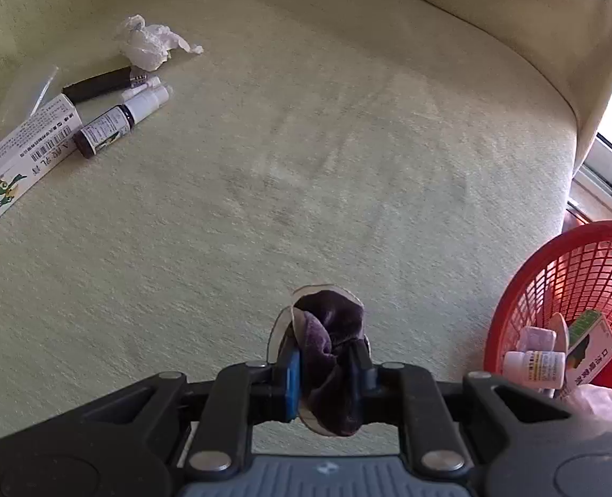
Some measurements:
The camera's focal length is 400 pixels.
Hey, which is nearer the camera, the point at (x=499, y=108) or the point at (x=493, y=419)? The point at (x=493, y=419)
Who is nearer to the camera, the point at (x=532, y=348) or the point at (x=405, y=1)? The point at (x=532, y=348)
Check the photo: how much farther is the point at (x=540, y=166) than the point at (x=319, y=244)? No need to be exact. 3 inches
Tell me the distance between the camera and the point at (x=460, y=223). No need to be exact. 12 inches
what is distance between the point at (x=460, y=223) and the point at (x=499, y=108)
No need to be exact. 7 inches
